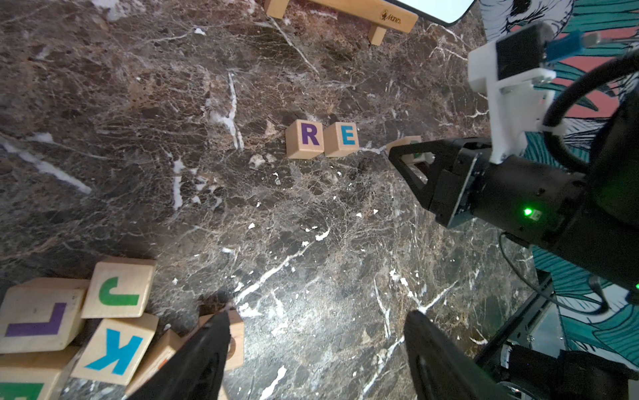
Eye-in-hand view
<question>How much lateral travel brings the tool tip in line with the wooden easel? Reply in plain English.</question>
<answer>Close to 8.7 centimeters right.</answer>
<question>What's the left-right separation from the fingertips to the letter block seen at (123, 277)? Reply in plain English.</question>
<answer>Close to 11.8 centimeters left.</answer>
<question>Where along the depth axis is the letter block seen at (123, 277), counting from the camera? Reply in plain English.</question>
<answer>13.9 centimeters or so.</answer>
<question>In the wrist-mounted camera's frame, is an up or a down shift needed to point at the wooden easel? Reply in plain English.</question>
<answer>That's a move up.</answer>
